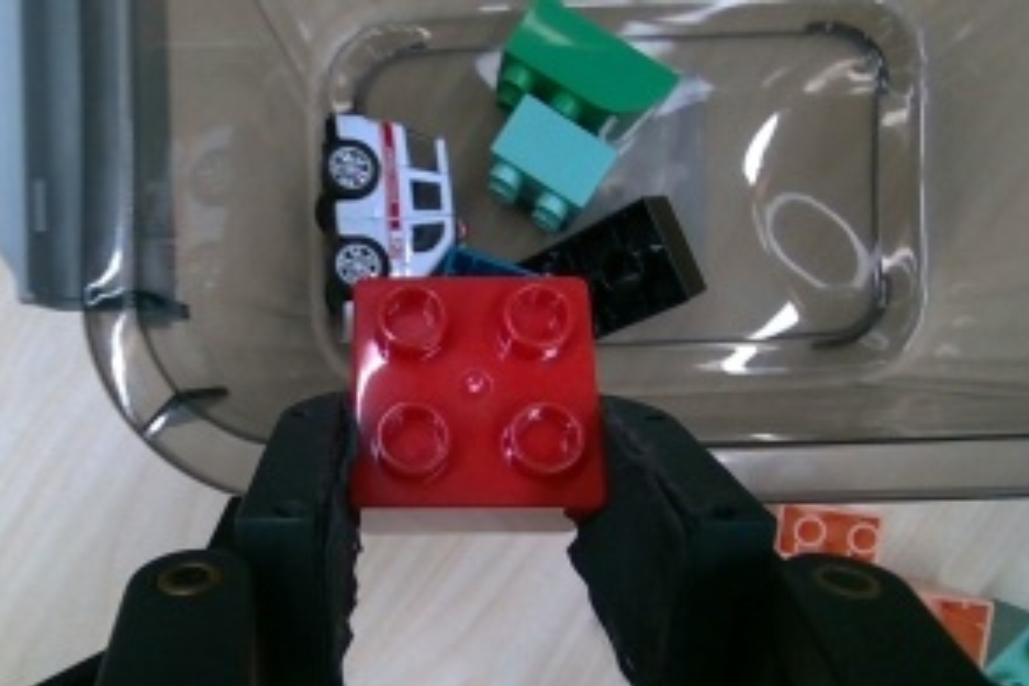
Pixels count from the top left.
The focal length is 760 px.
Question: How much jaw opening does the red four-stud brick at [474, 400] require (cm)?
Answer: 3 cm

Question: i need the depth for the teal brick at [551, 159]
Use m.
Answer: 0.21 m

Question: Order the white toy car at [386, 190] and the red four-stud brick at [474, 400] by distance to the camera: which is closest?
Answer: The red four-stud brick

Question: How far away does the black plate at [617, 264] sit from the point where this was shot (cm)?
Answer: 22 cm

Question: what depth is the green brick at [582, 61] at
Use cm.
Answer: 21 cm

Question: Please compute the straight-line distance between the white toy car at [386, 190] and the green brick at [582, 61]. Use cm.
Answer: 7 cm

